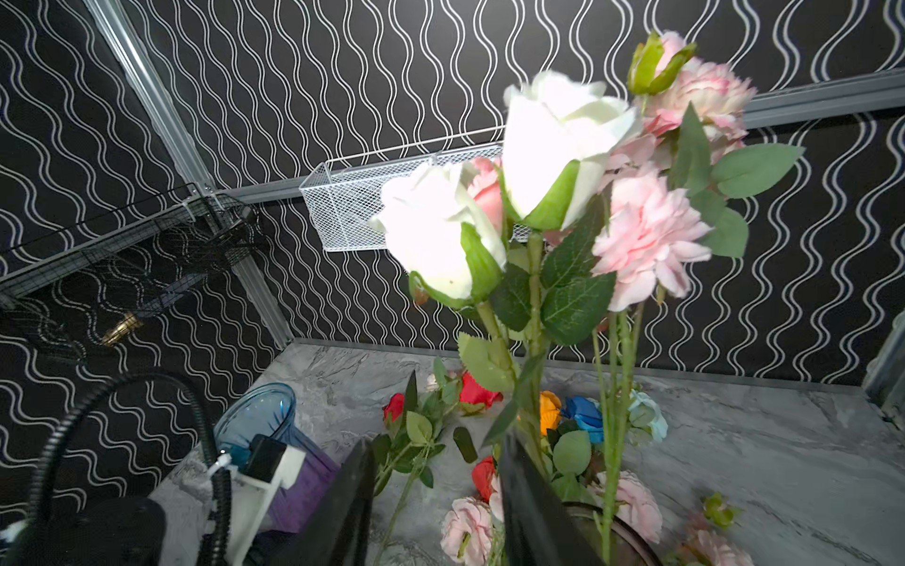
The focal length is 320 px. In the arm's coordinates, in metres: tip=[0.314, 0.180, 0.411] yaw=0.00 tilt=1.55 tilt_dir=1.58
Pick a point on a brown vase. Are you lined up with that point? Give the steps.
Brown vase: pixel (623, 543)
Going straight down, the gripper lands: below the image
Error right in the image ~ 0.094 m
Error up in the image ~ 0.052 m
Image right, in the arm's axes = (cos(yaw), sin(yaw)) = (cos(0.00), sin(0.00)) = (1.000, 0.000)
Image up, in the arm's axes = (-sin(yaw), cos(yaw)) = (0.000, 1.000)
Move = error right * image right + error up * image up = 0.094 * (1.000, 0.000) + 0.052 * (0.000, 1.000) = (0.094, 0.052) m
Target = tip + move = (0.314, 0.180) + (0.094, 0.052) = (0.408, 0.232) m
Distance to move = sqrt(0.094**2 + 0.052**2) = 0.107 m
Lined up (within 0.02 m)? 0.107 >= 0.02, so no
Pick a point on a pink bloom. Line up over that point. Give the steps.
Pink bloom: pixel (645, 244)
Going straight down, the gripper lands: below the image
Error right in the image ~ 0.101 m
Error up in the image ~ 0.072 m
Image right, in the arm's axes = (cos(yaw), sin(yaw)) = (cos(0.00), sin(0.00)) = (1.000, 0.000)
Image up, in the arm's axes = (-sin(yaw), cos(yaw)) = (0.000, 1.000)
Move = error right * image right + error up * image up = 0.101 * (1.000, 0.000) + 0.072 * (0.000, 1.000) = (0.101, 0.072) m
Target = tip + move = (0.314, 0.180) + (0.101, 0.072) = (0.415, 0.252) m
Distance to move = sqrt(0.101**2 + 0.072**2) = 0.124 m
Lined up before moving (within 0.02 m)? 0.124 >= 0.02, so no
